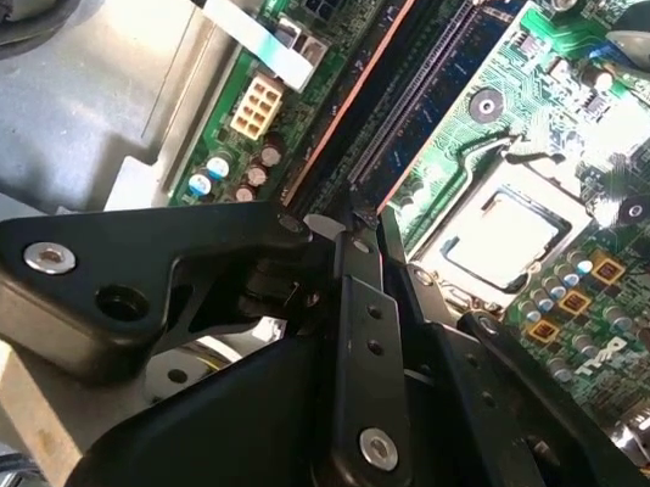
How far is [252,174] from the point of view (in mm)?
167

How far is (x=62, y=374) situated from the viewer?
6.8cm

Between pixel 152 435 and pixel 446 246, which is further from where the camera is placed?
pixel 446 246

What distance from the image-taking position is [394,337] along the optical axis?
0.296ft

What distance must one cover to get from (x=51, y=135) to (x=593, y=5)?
202 millimetres

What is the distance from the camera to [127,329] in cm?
6.8

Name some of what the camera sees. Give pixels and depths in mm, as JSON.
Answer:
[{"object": "silver processor", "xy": [498, 224], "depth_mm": 182}]

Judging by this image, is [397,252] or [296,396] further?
[397,252]

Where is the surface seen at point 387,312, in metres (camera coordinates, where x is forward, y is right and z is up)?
(0.098, 0.013, -0.014)

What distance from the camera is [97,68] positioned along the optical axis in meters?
0.181

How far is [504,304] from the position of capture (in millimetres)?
200

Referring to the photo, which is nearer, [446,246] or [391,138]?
[391,138]

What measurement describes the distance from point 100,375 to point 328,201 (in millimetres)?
115

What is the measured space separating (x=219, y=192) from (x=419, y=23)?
0.090 m

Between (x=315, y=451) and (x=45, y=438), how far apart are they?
0.035 meters

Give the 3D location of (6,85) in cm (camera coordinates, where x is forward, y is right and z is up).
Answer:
(18.5, -12.0, 6.0)

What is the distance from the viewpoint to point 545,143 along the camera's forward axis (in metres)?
0.169

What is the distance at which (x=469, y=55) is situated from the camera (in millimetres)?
149
